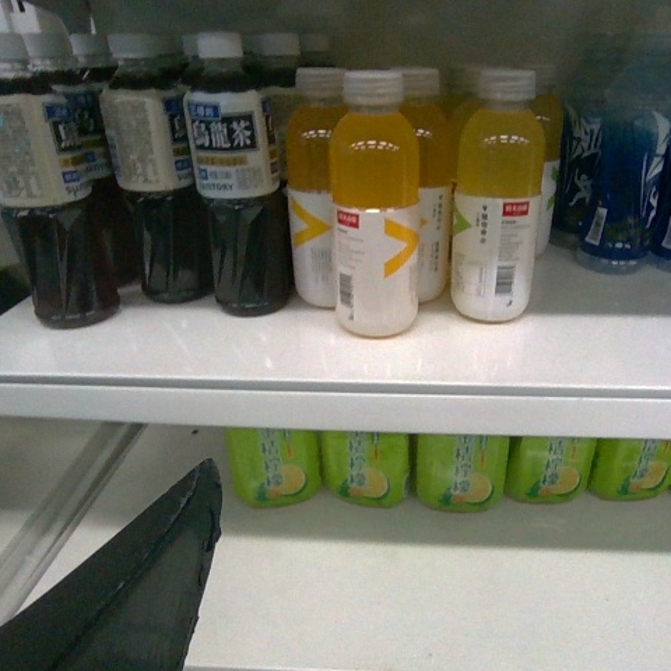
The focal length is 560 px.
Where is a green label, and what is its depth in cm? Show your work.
Location: (365, 464)
Opposite edges: (325, 469), (408, 469)
Span in the image = 408 - 325 = 83 px
Real span ≈ 9.0 cm
Depth = focal length * real span / span in the image = 560 * 9.0 / 83 = 60.7 cm
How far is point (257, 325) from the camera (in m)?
0.451
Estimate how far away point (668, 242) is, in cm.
54.5
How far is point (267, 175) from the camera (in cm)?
41.9
